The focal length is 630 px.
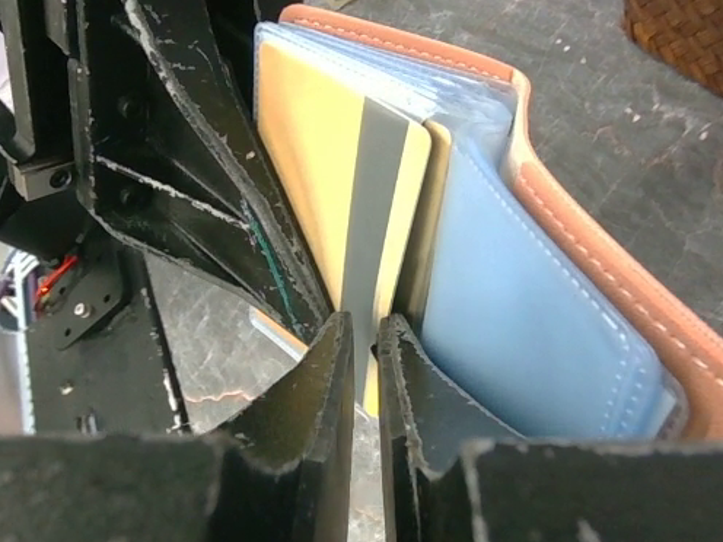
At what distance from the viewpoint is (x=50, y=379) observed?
0.440m

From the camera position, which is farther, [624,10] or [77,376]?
[77,376]

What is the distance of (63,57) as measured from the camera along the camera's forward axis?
164 mm

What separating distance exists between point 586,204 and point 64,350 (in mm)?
358

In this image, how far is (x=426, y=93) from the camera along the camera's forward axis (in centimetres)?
12.2

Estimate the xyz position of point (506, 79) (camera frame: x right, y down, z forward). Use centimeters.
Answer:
(3.0, -3.9, 12.8)

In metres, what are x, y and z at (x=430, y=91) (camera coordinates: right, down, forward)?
(0.014, -0.035, 0.123)

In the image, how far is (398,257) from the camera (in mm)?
136

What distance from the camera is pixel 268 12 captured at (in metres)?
0.160

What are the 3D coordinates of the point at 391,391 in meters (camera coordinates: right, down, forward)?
(0.005, 0.018, 0.098)

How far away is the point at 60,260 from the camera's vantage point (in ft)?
1.543

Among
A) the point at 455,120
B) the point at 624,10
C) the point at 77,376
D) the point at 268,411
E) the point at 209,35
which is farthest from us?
the point at 77,376

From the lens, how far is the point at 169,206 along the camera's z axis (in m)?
0.186

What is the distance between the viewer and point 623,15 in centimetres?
29.8

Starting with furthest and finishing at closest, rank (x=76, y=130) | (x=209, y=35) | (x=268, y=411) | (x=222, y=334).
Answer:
(x=222, y=334)
(x=76, y=130)
(x=209, y=35)
(x=268, y=411)

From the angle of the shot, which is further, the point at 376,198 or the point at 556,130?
the point at 556,130

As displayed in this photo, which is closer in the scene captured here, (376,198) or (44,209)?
(376,198)

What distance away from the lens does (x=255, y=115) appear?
0.517 ft

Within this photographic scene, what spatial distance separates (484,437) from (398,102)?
0.070 m

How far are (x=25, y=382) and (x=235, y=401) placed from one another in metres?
0.200

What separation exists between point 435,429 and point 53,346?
0.436 metres

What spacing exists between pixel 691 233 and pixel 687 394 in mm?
187

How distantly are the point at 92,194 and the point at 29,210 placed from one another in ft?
0.992
